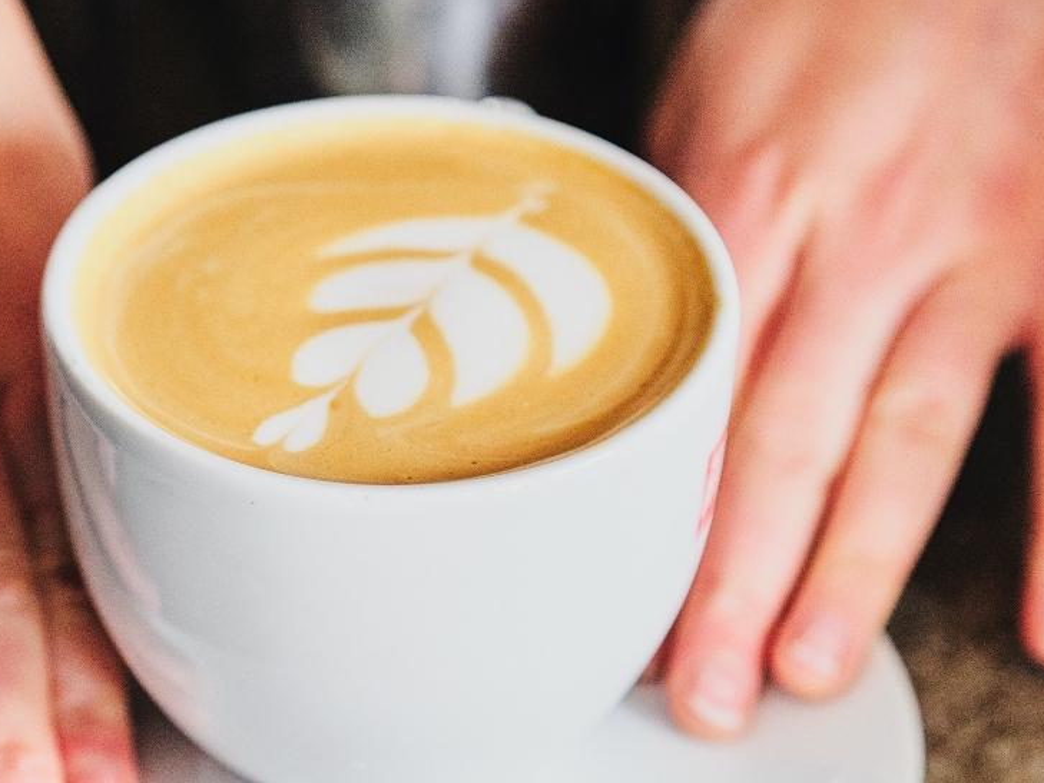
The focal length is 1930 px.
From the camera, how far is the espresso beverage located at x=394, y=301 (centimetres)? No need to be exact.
27
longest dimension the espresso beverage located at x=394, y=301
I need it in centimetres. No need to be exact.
9
